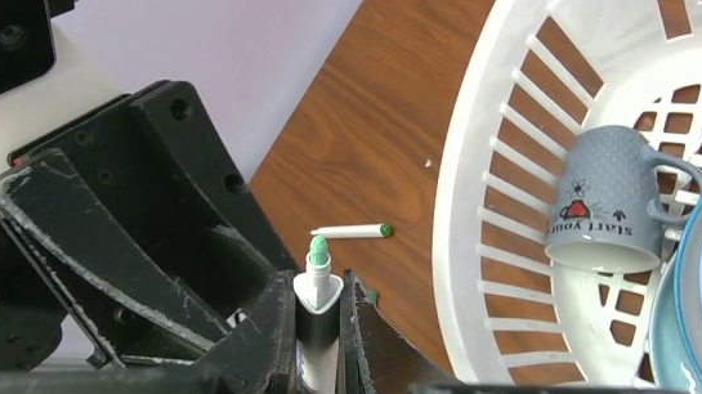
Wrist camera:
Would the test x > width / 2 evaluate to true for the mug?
yes
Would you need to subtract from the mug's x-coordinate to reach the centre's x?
yes
